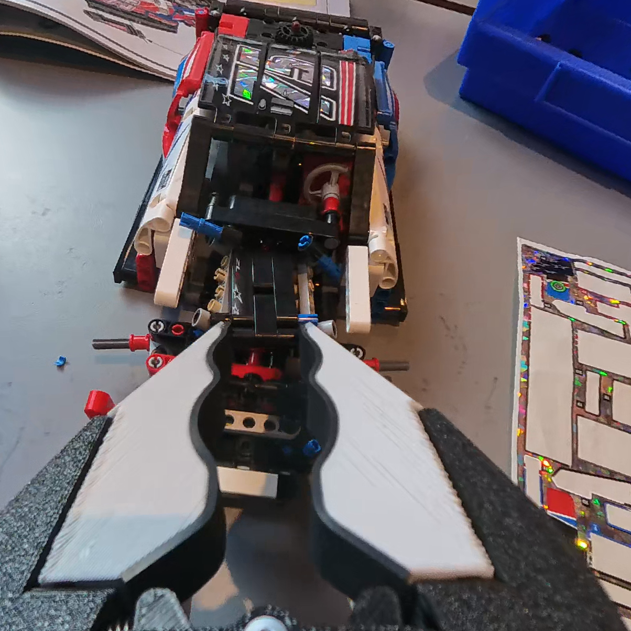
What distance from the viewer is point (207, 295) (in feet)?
0.569

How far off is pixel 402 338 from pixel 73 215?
184 millimetres

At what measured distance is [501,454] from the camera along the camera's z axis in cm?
19.1

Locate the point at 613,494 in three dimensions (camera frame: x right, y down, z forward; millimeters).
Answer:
(128, 80, 190)

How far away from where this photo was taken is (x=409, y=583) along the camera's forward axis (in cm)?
6.0

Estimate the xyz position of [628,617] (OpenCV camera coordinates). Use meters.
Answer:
(0.117, 0.116, 0.160)

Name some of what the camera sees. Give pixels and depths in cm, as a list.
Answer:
- lego car (279, 173): 19.0 cm

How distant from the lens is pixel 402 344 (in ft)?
0.706

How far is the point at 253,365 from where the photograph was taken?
0.155 m

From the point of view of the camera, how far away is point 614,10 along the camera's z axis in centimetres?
50.1

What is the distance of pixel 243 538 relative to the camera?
14.6cm

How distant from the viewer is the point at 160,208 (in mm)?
169
